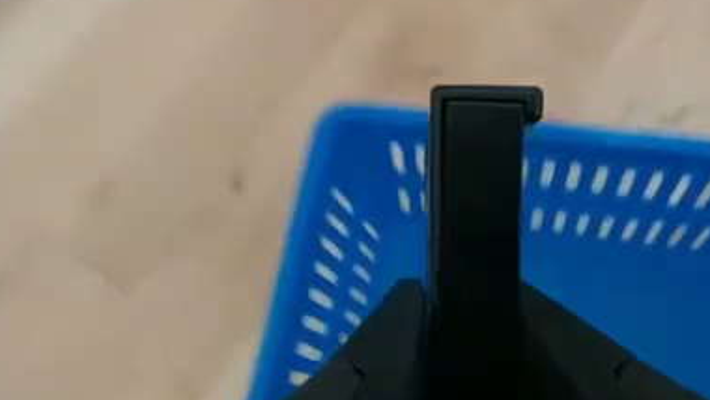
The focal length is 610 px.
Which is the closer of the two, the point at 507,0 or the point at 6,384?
the point at 6,384

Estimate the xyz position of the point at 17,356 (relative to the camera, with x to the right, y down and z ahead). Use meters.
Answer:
(-0.115, 0.054, 0.217)

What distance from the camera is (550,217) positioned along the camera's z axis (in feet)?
0.610

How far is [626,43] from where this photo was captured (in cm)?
22.1

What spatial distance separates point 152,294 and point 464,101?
157mm

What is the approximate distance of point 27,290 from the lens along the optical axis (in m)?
0.226

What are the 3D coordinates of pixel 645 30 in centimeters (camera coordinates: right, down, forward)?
(11.1, -6.5, 22.2)

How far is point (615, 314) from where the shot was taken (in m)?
0.185

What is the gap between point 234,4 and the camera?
0.853 ft

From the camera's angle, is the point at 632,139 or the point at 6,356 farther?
the point at 6,356

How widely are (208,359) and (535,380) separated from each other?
0.486 feet

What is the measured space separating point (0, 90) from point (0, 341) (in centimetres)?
10.7

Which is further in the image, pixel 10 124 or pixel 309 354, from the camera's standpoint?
pixel 10 124

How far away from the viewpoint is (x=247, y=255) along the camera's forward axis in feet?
0.710

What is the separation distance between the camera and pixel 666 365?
17.7 centimetres

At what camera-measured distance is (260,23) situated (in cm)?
25.4

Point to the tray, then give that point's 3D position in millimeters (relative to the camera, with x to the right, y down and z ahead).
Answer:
(697, 283), at (109, 26, 183)

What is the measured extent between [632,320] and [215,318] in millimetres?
136
